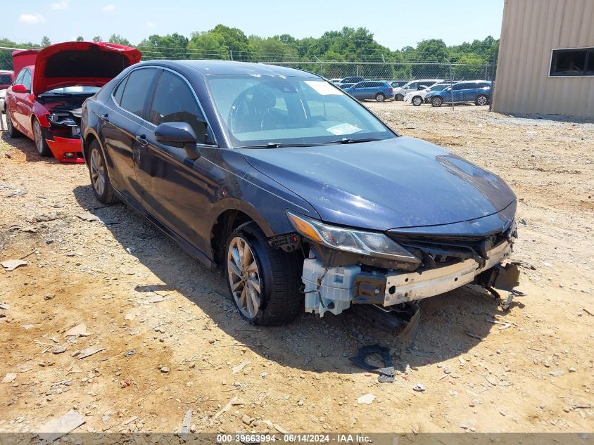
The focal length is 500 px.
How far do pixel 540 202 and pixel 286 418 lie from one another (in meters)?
5.42

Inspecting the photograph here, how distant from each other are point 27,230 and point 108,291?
70.7 inches

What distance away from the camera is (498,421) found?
2593 millimetres

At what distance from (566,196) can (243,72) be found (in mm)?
5063

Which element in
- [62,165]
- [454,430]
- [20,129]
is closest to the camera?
[454,430]

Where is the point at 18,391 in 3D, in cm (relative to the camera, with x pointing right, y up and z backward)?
(-157, -95, -279)

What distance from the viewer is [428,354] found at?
10.3ft

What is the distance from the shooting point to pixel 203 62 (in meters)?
4.41

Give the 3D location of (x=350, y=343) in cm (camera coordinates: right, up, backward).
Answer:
(35, -80, -326)

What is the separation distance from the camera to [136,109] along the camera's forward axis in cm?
471

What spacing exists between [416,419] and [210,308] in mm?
1712

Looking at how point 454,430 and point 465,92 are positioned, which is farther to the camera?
point 465,92

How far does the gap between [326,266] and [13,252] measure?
11.2 feet

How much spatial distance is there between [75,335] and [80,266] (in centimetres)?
120

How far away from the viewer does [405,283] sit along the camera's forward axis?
281 centimetres

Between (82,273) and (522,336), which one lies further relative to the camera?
(82,273)

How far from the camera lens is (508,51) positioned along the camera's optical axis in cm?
1862

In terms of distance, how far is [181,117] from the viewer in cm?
398

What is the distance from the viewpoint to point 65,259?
454 cm

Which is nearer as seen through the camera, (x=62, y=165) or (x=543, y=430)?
(x=543, y=430)

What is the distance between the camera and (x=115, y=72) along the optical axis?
28.9ft

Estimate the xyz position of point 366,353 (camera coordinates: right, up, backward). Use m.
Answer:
(0.44, -0.83, -3.12)

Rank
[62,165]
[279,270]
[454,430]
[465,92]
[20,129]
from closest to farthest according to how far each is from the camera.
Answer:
1. [454,430]
2. [279,270]
3. [62,165]
4. [20,129]
5. [465,92]
